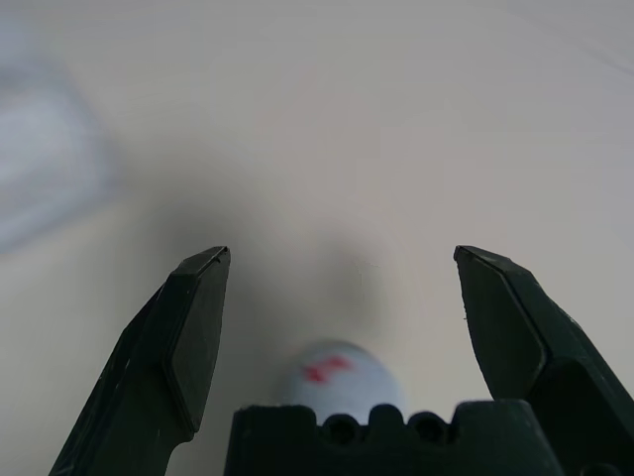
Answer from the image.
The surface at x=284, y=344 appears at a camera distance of 16.6 centimetres.
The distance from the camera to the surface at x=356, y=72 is 26.2 centimetres.
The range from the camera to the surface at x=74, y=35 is 24.5 centimetres.
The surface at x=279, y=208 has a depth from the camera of 20.0 centimetres.
